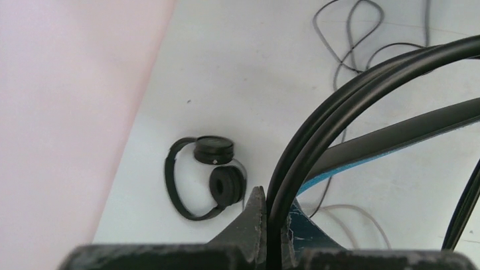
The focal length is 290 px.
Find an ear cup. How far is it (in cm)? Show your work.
Position in the image: (228, 184)
Edge pixels: (218, 167), (236, 202)
Span in the image = sqrt((236 - 218)**2 + (202 - 167)**2) = 39 px
Real span ~ 6.5 cm
Depth = focal length * real span / span in the image = 290 * 6.5 / 39 = 48.3 cm
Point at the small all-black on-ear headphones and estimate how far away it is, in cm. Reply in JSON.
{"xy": [214, 147], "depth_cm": 46.8}
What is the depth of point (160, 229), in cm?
58.3
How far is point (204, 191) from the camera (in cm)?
54.1
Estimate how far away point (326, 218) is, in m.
0.438
